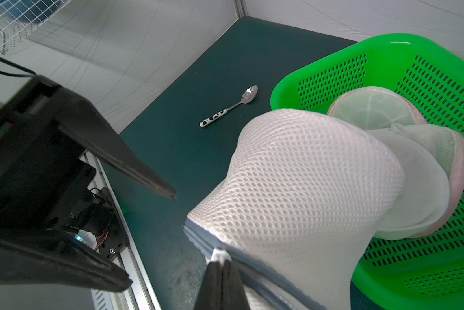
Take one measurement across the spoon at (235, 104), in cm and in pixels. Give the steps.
True size: about 17.1 cm
Opposite edges: (205, 126), (257, 89)
Size in pixels = sqrt((257 - 205)^2 + (126 - 89)^2) = 64 px
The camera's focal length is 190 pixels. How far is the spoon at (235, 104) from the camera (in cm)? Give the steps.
Distance = focal length * true size / size in pixels = 190 * 17.1 / 64 = 50.8 cm
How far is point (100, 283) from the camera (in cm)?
11.5
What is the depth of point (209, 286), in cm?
7.7
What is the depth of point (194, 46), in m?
0.681
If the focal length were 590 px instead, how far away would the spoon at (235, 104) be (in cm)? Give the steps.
Distance = focal length * true size / size in pixels = 590 * 17.1 / 64 = 157.6 cm
